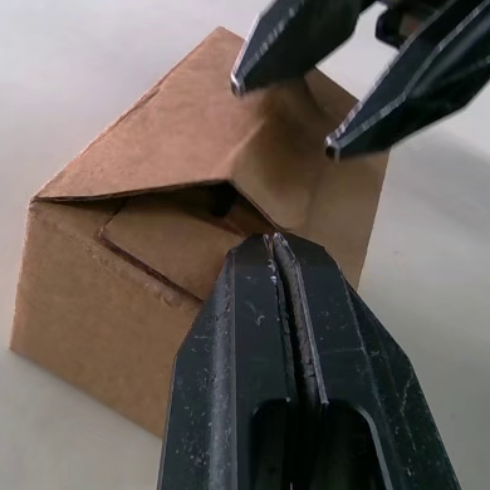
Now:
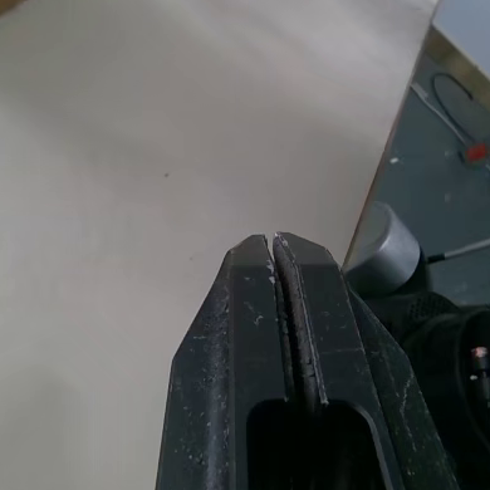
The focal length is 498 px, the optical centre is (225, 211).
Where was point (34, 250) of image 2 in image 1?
out of view
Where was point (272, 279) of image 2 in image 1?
on the gripper
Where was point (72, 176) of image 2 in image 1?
out of view
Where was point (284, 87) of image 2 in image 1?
out of view
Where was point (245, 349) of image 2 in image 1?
on the gripper
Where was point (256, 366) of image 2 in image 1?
on the gripper
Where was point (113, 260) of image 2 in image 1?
out of view
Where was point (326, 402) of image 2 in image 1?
on the gripper
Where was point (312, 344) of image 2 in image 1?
on the gripper
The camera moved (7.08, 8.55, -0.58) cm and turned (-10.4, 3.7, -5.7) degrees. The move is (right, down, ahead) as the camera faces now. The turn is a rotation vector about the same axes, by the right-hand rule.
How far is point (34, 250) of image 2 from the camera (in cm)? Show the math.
Match in image 1: out of view, so can't triangulate
Estimated depth ≈ 13.6 cm
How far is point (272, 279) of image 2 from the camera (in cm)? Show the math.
Match in image 1: it moves with the camera, so can't triangulate
Estimated depth ≈ 7.4 cm
